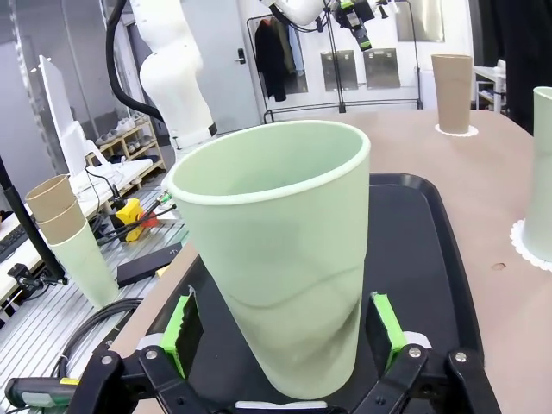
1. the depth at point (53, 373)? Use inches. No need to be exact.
15 in.
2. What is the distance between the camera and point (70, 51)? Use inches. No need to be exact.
92 in.
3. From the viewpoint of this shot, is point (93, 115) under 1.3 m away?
No.
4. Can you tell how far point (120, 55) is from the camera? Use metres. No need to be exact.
3.03 m.
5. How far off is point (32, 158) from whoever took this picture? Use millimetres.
2131 mm.
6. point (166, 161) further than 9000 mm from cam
No.
